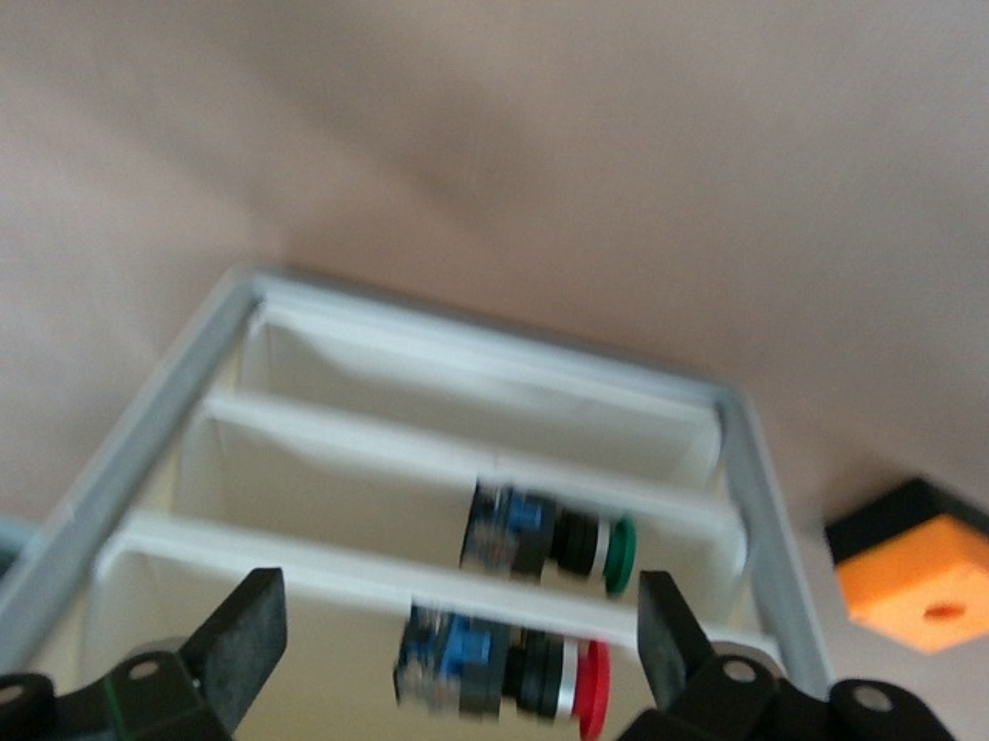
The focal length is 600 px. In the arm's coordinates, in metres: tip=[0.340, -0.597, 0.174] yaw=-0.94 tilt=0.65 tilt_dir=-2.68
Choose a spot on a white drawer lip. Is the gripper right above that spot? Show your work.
White drawer lip: pixel (39, 587)
Spot straight below the gripper: (521, 260)
Gap right in the image ~ -0.133 m
Gap up in the image ~ -0.012 m
Image right, in the arm's axes = (cos(yaw), sin(yaw)) = (cos(-0.94), sin(-0.94)) = (0.590, -0.808)
Image up, in the arm's axes = (-sin(yaw), cos(yaw)) = (0.808, 0.590)
Move = gap right * image right + gap up * image up = -0.133 * (0.590, -0.808) + (-0.012) * (0.808, 0.590) = (-0.088, 0.100) m
Target = tip + move = (0.340, -0.597) + (-0.088, 0.100) = (0.252, -0.497) m
Length of the move = sqrt((-0.088)**2 + 0.100**2) = 0.133 m
Lined up (within 0.02 m)? 0.133 >= 0.02, so no
